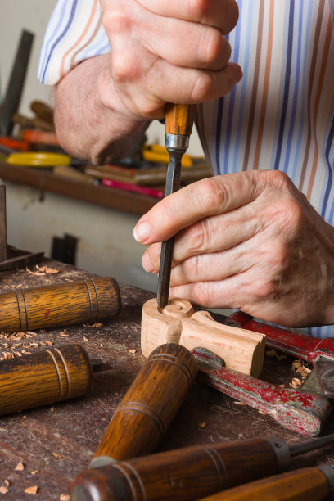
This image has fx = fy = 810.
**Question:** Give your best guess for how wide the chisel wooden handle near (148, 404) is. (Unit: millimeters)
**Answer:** It measures about 32 millimeters.

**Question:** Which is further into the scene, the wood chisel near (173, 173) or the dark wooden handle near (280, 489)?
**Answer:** The more distant is the wood chisel.

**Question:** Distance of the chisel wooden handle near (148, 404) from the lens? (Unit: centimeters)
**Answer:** That's 49.6 centimeters.

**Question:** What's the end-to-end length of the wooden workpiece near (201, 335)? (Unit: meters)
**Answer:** 0.091 meters.

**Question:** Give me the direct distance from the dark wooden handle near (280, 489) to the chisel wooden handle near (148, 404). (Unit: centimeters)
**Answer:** roughly 9.6 centimeters

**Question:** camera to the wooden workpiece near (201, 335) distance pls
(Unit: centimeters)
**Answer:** Maybe 57.6 centimeters.

